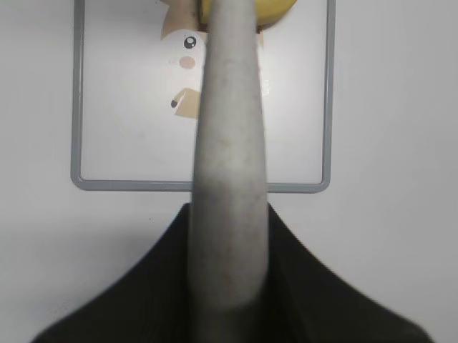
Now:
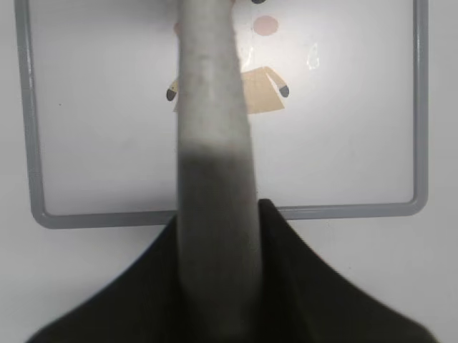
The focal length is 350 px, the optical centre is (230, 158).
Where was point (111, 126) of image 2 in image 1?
[132, 121]
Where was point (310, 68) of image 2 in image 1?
[263, 95]
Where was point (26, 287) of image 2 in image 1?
[57, 231]
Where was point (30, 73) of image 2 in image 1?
[80, 82]
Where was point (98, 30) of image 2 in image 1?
[130, 59]
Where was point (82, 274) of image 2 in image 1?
[100, 223]
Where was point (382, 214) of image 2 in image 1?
[302, 190]
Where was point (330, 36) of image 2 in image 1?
[276, 77]
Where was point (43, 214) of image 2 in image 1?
[78, 177]
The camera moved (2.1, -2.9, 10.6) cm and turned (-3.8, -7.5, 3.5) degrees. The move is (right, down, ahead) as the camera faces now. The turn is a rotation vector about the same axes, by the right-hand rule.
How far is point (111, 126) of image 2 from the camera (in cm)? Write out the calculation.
In image 1: (132, 121)
Lens distortion: small
Without the rotation = (132, 121) rotated by (3.8, 7.5, -3.5) degrees = (177, 103)
Shift in x = 177 − 111 = 66 px
Pixels from centre = 177 − 230 = -53 px
Depth = (focal length × move right − pixels from centre × move ahead) / shift = (350 × 2.1 − (-53) × 10.6) / 66 = (735 − (-561.8)) / 66 = 1296.8 / 66 = 19.6 cm
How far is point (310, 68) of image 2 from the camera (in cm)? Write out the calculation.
In image 1: (263, 95)
Lens distortion: small
Without the rotation = (263, 95) rotated by (3.8, 7.5, -3.5) degrees = (306, 66)
Shift in x = 306 − 310 = -4 px, too small to triangulate
Estimated depth ≈ 19.3 cm
